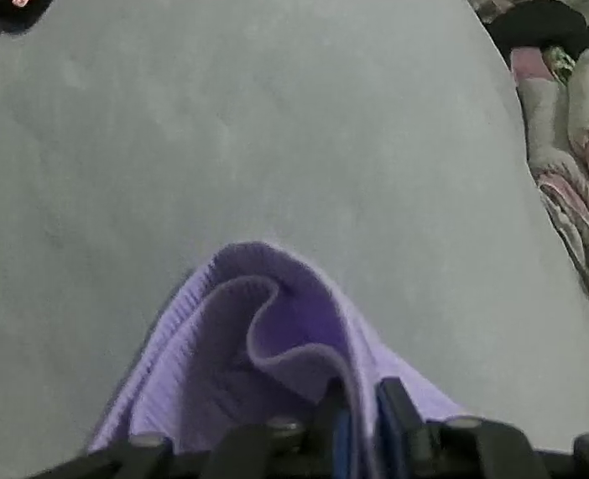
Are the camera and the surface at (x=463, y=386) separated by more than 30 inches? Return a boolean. False
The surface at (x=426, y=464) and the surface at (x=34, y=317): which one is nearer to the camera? surface at (x=426, y=464)
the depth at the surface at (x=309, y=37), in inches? 16.2
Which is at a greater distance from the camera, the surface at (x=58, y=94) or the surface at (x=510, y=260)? surface at (x=510, y=260)
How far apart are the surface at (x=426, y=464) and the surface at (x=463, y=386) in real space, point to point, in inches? 12.6
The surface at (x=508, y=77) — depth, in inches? 59.5
